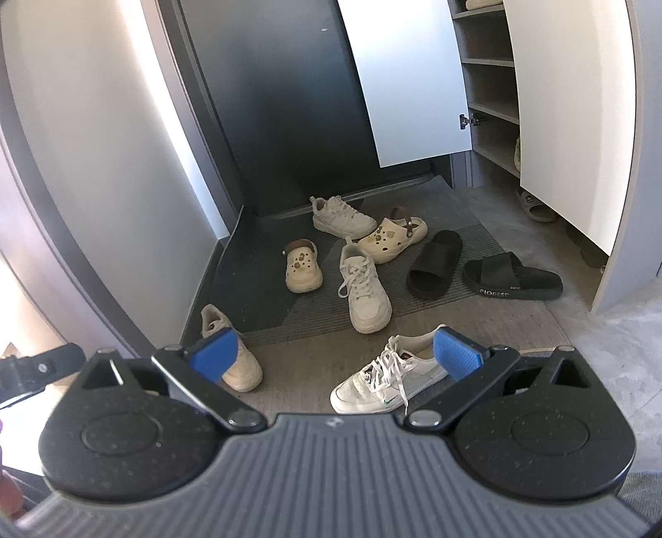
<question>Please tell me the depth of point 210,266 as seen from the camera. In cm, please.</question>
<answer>Looks like 109.7 cm.</answer>
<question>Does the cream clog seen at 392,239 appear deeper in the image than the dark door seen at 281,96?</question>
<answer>No.</answer>
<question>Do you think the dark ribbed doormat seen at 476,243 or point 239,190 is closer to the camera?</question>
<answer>The dark ribbed doormat seen at 476,243.</answer>
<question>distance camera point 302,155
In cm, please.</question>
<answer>Somewhere near 127.1 cm.</answer>
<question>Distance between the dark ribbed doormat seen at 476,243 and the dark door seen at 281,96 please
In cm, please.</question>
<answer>Around 93.6 cm, point to point.</answer>
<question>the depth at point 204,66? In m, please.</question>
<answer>That's 1.004 m.</answer>
